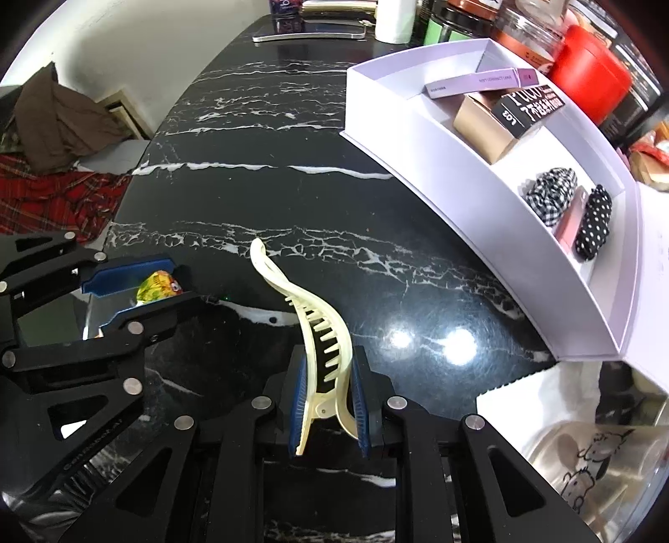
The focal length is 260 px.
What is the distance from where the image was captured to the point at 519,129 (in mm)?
103

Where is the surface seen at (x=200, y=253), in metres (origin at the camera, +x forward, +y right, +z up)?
(0.143, -0.079, 0.019)

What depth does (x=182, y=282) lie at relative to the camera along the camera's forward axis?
0.457 feet

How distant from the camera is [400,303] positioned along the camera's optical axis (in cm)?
13.4

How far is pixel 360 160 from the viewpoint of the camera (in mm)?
156

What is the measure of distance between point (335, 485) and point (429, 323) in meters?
0.106

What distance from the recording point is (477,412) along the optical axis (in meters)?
0.118

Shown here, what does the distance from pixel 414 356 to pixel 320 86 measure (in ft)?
0.733

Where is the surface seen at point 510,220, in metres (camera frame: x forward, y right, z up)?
(0.097, 0.086, 0.031)

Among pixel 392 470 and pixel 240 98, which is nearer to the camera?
pixel 392 470

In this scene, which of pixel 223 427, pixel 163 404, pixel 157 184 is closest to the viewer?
pixel 223 427

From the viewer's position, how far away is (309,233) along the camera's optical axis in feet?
0.473

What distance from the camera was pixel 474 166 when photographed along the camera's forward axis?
9.4cm

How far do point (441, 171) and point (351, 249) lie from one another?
0.066 m

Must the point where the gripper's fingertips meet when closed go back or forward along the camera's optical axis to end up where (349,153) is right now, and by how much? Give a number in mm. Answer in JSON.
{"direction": "forward", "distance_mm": 28}

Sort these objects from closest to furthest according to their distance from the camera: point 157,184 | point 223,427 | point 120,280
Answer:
point 223,427, point 120,280, point 157,184

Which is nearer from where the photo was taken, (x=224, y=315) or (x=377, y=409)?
(x=377, y=409)

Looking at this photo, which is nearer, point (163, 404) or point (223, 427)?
point (223, 427)

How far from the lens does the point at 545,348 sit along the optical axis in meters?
0.124

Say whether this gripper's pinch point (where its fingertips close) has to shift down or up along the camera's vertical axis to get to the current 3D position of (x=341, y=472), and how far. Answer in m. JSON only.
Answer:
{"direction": "down", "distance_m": 0.066}

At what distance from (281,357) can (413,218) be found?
0.359 feet

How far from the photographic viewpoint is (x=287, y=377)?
0.286ft

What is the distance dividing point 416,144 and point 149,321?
0.156 metres

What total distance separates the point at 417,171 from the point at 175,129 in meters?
0.210

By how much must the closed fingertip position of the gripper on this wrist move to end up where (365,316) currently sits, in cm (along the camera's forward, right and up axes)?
(0.4, 1.8, 2.0)

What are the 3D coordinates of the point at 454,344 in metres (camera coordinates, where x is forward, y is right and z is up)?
(0.128, 0.069, -0.033)

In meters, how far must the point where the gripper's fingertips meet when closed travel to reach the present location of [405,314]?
0.045
